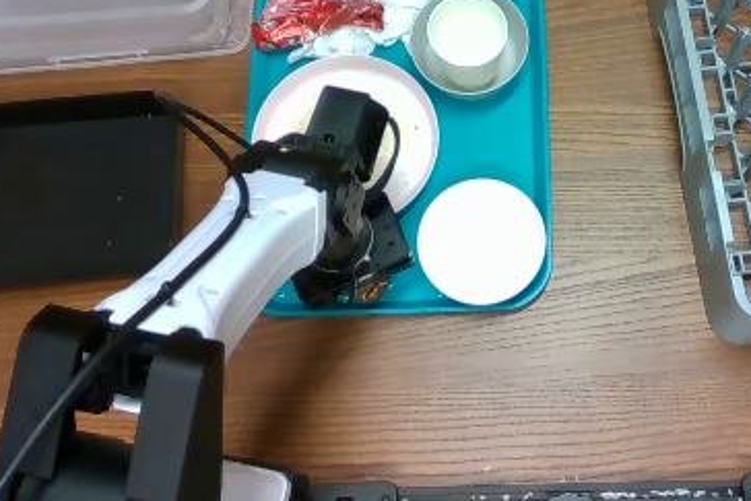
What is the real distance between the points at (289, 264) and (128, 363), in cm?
13.6
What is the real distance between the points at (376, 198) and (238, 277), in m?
0.312
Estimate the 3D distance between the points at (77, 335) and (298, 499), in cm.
31.6
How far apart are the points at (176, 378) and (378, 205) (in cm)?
39.2
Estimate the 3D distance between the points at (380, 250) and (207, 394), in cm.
37.0
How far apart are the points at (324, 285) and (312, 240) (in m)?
0.196
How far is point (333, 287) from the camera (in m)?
0.792
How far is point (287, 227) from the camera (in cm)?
57.1
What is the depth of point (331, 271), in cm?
77.0
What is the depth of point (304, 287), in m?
0.793
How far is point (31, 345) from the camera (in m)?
0.436
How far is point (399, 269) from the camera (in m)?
0.817
